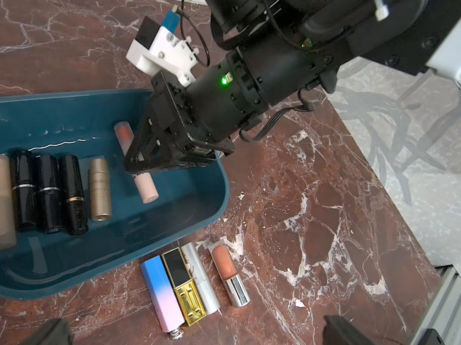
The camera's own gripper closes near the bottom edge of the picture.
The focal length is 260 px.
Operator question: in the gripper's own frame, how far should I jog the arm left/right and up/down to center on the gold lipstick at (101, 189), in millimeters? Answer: Move 101 mm left and 44 mm down.
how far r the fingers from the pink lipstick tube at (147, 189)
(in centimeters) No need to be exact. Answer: 21 cm from the fingertips.
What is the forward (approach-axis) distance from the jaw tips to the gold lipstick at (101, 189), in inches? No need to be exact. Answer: Something like 7 in.
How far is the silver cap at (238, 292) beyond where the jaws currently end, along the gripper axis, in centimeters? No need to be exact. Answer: About 16 cm.
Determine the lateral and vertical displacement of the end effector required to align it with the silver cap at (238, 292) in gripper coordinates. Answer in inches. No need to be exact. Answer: It's 2 in right and 6 in down.
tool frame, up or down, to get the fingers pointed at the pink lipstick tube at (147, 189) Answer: Move the gripper down.
